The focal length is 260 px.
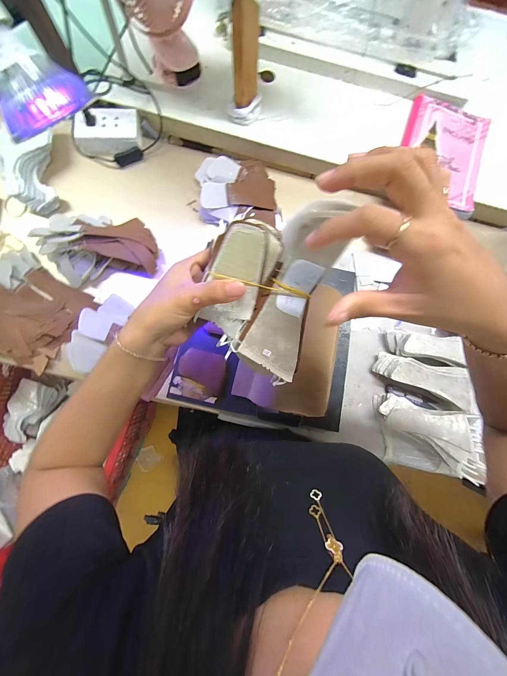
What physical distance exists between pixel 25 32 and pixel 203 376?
2.081ft

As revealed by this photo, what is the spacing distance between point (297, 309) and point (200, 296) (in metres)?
0.090

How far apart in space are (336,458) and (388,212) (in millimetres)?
235

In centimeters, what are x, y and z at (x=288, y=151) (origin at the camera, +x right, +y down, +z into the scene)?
(7.4, -39.5, 54.5)

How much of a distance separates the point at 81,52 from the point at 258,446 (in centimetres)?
81.1

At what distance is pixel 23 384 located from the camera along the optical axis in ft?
2.294

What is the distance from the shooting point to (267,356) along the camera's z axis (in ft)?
0.811

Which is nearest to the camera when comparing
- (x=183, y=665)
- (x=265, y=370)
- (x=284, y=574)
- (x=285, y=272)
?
(x=183, y=665)

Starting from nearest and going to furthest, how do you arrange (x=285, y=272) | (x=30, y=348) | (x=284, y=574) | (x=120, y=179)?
(x=284, y=574), (x=285, y=272), (x=30, y=348), (x=120, y=179)

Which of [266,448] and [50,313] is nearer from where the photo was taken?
[266,448]

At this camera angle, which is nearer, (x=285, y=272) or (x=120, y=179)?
(x=285, y=272)

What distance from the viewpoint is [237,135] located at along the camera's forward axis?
1.763 ft

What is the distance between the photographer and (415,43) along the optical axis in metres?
0.567

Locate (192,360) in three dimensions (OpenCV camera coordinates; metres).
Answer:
(-0.108, 0.039, 0.455)

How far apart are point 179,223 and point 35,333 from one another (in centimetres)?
33.7

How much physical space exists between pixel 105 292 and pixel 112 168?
0.899 ft

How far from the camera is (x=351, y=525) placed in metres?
0.205

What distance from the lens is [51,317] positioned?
476mm

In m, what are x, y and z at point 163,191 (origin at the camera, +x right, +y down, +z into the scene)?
(-0.195, -0.316, 0.555)

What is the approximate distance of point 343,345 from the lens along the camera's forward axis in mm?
476

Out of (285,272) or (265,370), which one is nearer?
(285,272)

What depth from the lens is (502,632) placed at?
0.140 meters

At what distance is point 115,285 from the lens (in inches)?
20.49
